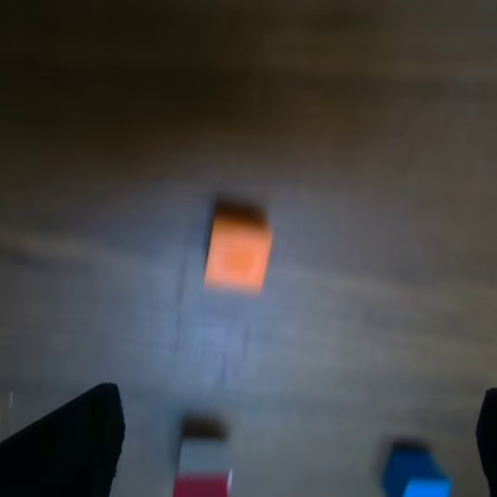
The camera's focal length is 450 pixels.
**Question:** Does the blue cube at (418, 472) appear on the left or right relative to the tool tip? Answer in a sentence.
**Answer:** Measured against the claw, the blue cube at (418, 472) lies right.

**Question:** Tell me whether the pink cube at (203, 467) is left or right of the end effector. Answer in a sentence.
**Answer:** Horizontally, the pink cube at (203, 467) is offset from the gripper to the left.

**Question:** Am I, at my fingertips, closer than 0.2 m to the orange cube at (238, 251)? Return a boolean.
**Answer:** true

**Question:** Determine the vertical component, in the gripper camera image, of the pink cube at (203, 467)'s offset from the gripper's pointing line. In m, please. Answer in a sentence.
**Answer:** In the gripper's frame, the pink cube at (203, 467) sits relative to its pointing line, up or down, at 0.12 m down.

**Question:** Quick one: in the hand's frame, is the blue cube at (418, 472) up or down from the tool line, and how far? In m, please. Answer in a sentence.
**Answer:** For the arm to point straight at the blue cube at (418, 472), its up/down shift in gripper coordinates is 0.14 m down.

